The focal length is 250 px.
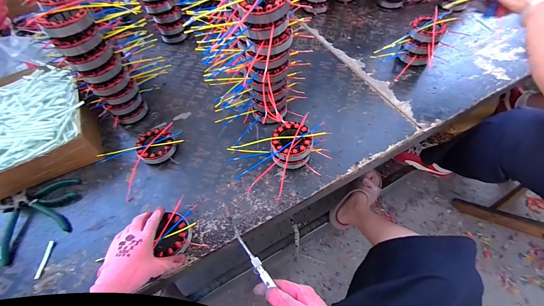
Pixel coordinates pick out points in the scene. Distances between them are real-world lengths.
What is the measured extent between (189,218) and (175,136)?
0.685 feet

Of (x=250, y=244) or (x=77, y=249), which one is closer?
(x=77, y=249)

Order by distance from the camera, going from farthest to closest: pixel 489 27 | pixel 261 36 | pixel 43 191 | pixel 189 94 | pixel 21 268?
pixel 489 27 > pixel 189 94 > pixel 43 191 > pixel 21 268 > pixel 261 36

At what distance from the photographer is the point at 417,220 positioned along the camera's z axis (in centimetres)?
100.6

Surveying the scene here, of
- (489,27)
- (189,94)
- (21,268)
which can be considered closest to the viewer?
(21,268)

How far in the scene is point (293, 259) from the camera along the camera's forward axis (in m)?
0.971

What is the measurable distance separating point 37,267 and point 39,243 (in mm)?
50

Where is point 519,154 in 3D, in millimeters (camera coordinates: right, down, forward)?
(541, 4, 548)

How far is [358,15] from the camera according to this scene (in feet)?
2.839

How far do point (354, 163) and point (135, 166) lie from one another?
49.1 centimetres

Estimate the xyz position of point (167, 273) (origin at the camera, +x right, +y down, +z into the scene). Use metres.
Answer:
(-0.188, 0.215, 0.449)

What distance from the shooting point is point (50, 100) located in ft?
1.991

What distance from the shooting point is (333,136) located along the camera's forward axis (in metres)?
0.591

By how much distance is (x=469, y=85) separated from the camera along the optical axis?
0.654m

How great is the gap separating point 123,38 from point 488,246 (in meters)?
1.389

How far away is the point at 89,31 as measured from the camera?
0.495 meters

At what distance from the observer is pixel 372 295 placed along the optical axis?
1.631 feet

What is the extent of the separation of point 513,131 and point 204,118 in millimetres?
711

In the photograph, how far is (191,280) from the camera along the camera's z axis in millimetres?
968

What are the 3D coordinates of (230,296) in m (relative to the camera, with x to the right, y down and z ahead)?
(-0.152, 0.522, 0.914)

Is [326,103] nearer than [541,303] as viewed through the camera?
Yes

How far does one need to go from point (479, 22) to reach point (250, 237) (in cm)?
108.6

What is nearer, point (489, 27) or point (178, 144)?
point (178, 144)
